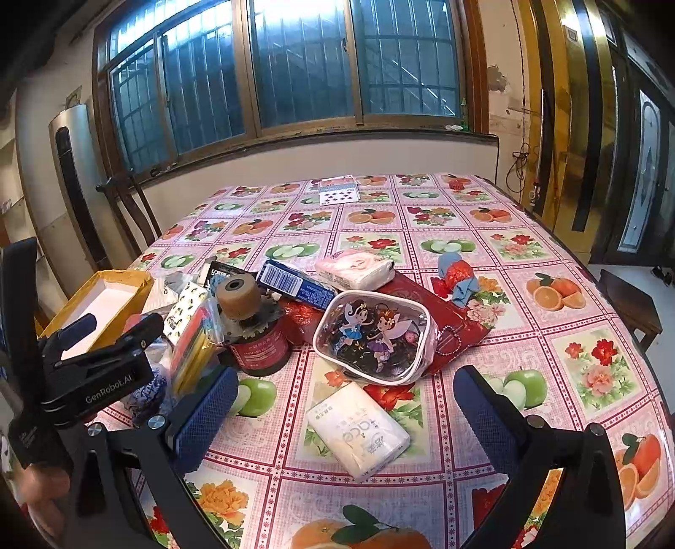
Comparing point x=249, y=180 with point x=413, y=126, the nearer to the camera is point x=413, y=126.
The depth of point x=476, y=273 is 12.1 inches.
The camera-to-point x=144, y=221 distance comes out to 43.6 inches.
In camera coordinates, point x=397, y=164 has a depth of 49.8 inches.
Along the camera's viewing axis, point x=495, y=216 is 17.2 inches out.
